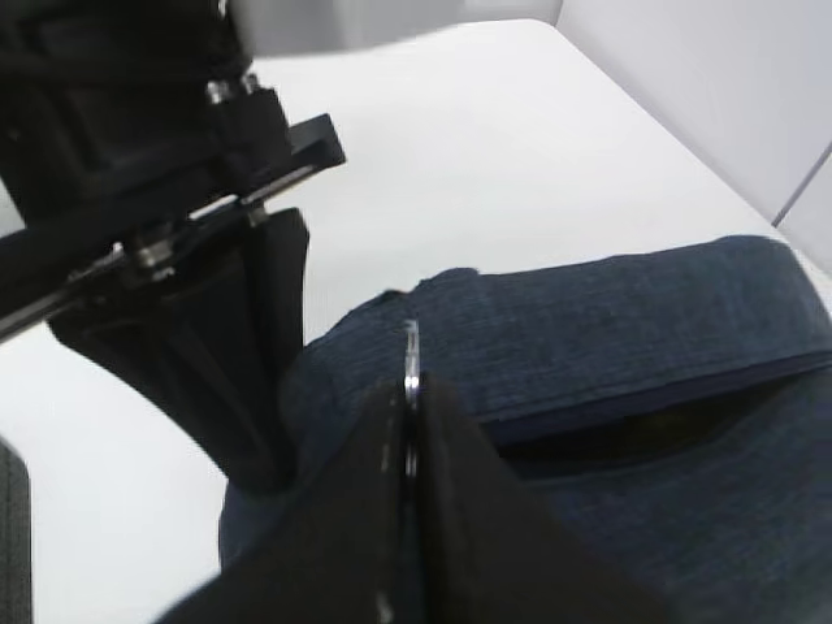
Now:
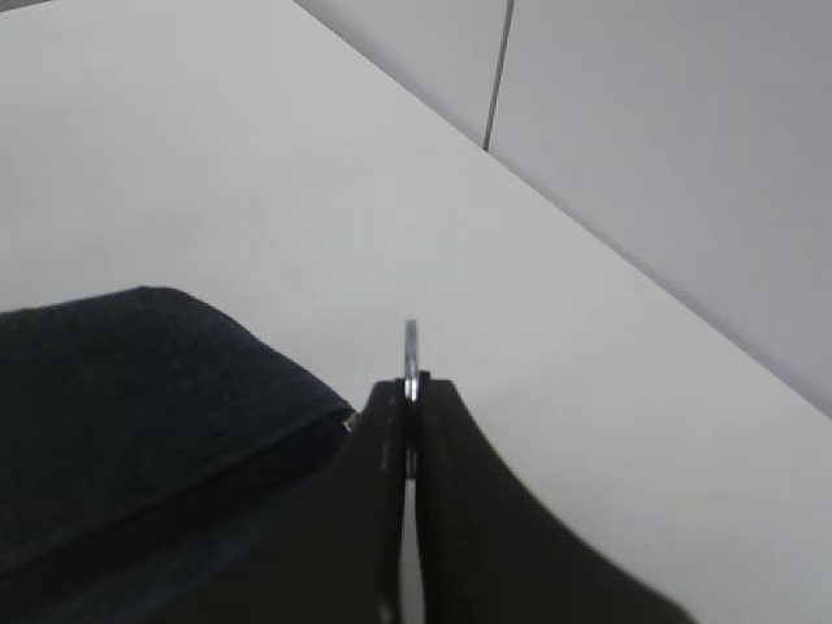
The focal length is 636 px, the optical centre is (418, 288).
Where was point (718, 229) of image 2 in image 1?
out of view
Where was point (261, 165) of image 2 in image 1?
[580, 199]
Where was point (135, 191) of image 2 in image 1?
[485, 201]
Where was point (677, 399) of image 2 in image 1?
out of view
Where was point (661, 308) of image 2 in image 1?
out of view
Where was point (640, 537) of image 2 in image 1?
out of view
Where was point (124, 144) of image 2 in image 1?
[469, 161]
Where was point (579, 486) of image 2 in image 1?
out of view
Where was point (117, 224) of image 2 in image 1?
[476, 224]
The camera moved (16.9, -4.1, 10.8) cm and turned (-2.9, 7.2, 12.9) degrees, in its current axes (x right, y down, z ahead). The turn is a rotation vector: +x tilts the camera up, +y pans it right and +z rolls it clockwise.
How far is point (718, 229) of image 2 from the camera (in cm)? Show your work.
Same point in image 1: out of view, so can't triangulate
Depth by eye ≈ 37.0 cm
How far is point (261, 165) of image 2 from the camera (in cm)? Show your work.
Same point in image 1: (580, 199)
Lens distortion: small
Corrected for the turn = (580, 199) rotated by (2.9, -7.2, -12.9) degrees = (472, 144)
Shift in x = 472 - 261 = 211 px
Pixels from centre = 472 - 418 = 54 px
Depth = (focal length · move right - pixels from centre · move ahead) / shift = (636 · 16.9 - 54 · 10.8) / 211 = (10748.4 - 583.2) / 211 = 10165.2 / 211 = 48.2 cm
